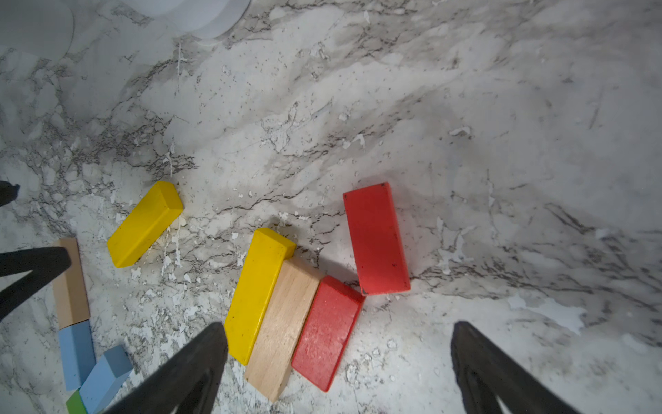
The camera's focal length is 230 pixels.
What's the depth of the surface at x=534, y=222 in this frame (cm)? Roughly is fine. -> Roughly 13 cm
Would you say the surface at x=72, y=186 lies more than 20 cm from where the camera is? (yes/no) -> Yes
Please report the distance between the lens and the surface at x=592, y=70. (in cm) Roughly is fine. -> Roughly 12 cm
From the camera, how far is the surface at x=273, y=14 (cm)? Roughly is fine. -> Roughly 19 cm
